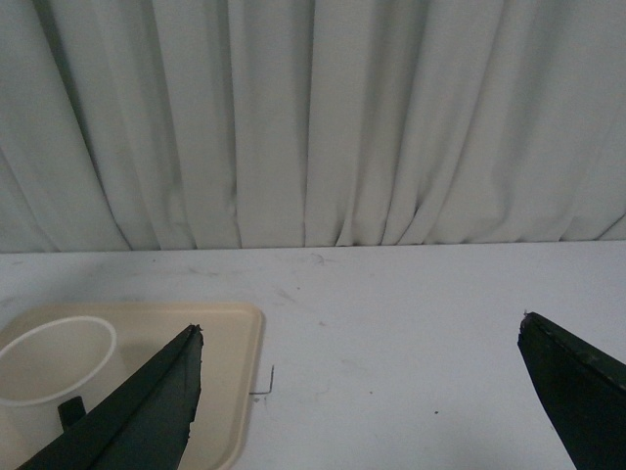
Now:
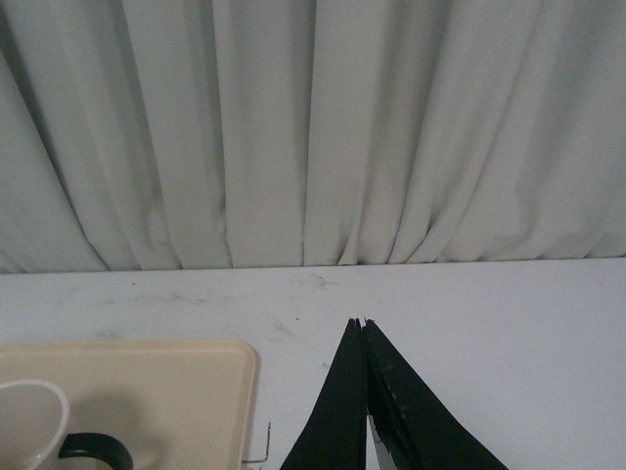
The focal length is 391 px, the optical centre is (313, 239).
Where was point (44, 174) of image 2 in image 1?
[82, 161]
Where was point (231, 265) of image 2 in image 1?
[240, 246]
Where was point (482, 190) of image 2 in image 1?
[461, 176]
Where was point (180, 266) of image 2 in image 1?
[195, 246]
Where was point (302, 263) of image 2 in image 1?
[304, 244]
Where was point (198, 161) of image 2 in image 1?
[213, 149]
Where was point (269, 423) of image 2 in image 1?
[273, 366]
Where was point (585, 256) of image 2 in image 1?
[560, 239]
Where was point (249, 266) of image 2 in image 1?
[257, 247]
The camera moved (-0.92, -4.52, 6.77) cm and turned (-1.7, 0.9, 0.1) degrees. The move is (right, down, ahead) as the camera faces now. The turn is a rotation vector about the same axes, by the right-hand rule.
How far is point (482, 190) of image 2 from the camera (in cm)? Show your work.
Match in image 1: (461, 176)
Lens distortion: small
Corrected for the turn = (461, 176) rotated by (1.7, -0.9, -0.1) degrees = (455, 164)
Disparity in x = 455 - 482 = -27 px
Pixels from centre = 455 - 313 = 142 px
Depth = (focal length * move right - pixels from centre * move ahead) / disparity = (391 * (-0.92) - 142 * 6.77) / (-27) = (-359.72 - 961.34) / (-27) = -1321.06 / (-27) = 48.9 cm
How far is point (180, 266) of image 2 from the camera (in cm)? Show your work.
Match in image 1: (195, 246)
Lens distortion: small
Corrected for the turn = (195, 246) rotated by (1.7, -0.9, -0.1) degrees = (188, 235)
Disparity in y = 235 - 266 = -31 px
Pixels from centre = 235 - 239 = -4 px
Depth = (focal length * move down - pixels from centre * move ahead) / disparity = (391 * (-4.52) - (-4) * 6.77) / (-31) = (-1767.32 - (-27.08)) / (-31) = -1740.24 / (-31) = 56.1 cm
